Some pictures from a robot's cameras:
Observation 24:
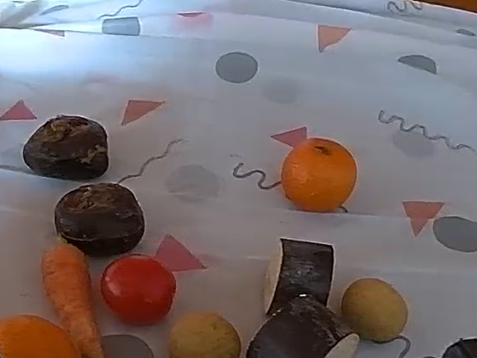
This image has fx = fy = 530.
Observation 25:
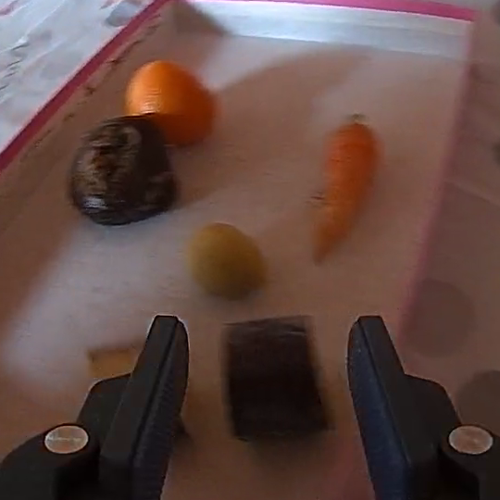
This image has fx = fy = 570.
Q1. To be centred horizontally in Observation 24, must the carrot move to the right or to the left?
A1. right

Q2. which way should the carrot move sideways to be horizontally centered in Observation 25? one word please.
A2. left

